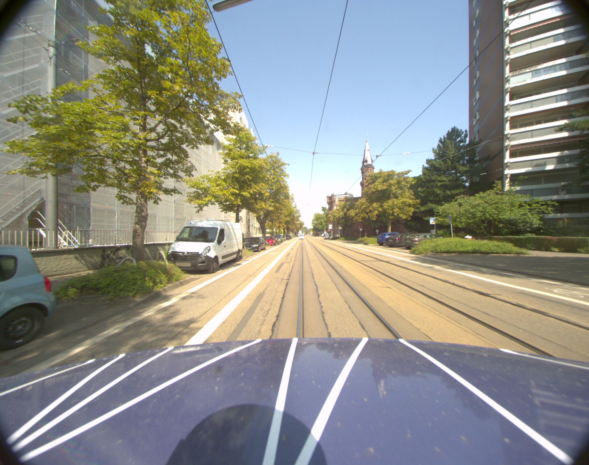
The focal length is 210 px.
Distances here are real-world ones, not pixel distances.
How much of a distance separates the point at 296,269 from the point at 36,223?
18.2 m

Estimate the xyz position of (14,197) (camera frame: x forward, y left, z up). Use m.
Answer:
(11.34, 15.43, 2.04)

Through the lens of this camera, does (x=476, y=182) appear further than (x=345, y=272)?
Yes

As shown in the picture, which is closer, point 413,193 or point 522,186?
point 522,186

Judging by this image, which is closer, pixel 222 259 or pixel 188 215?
pixel 222 259

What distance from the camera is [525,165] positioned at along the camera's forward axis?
1956 centimetres

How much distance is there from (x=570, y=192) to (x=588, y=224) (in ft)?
12.5

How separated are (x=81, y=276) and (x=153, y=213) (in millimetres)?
16626

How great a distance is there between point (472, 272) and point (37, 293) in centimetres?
1408

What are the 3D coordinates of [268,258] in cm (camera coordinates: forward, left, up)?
(1430, 191, -167)

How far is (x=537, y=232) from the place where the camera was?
1761 cm

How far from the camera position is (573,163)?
1662 cm

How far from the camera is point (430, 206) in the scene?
25.2 metres

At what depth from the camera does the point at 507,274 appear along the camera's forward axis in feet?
28.6

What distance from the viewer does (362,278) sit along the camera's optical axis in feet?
27.4

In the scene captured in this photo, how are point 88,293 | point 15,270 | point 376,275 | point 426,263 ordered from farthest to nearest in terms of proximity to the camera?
point 426,263, point 376,275, point 88,293, point 15,270

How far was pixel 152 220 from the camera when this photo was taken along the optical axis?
24696 mm

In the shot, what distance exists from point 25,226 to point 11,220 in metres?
0.74

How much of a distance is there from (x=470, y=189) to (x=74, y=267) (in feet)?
114

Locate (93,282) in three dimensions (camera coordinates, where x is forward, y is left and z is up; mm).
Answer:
(5496, 5366, -1267)

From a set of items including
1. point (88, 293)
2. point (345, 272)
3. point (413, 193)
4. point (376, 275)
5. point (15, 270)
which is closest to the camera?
point (15, 270)

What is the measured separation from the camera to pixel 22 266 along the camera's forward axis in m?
3.25

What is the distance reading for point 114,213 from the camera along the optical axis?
59.4ft
